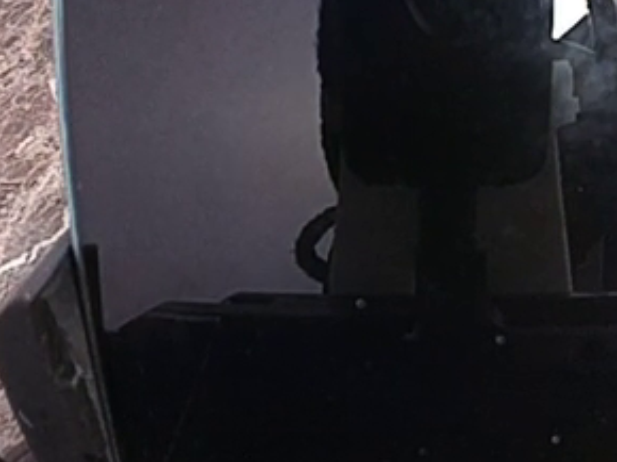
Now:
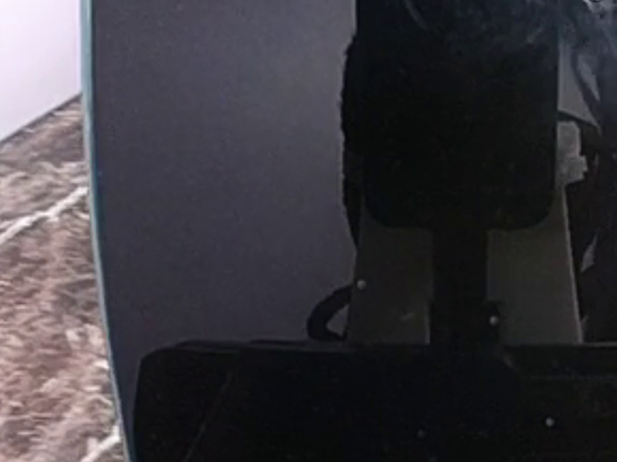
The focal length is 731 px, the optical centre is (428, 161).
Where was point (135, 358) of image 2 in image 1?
on the gripper
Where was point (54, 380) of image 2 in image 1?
[30, 138]
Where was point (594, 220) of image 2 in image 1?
moved
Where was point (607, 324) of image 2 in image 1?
moved
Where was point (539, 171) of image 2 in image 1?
moved
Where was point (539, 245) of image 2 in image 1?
moved
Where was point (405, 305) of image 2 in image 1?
moved
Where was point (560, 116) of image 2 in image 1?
moved
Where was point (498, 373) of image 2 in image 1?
moved
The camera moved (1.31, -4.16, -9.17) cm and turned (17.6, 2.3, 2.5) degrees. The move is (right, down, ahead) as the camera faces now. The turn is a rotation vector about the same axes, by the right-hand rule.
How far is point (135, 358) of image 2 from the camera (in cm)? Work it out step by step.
Same point in image 1: it moves with the camera, so can't triangulate
Depth: about 6.8 cm
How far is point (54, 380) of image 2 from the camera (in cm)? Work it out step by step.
Same point in image 1: (30, 138)
Lens distortion: too large to triangulate
Depth: about 48.1 cm
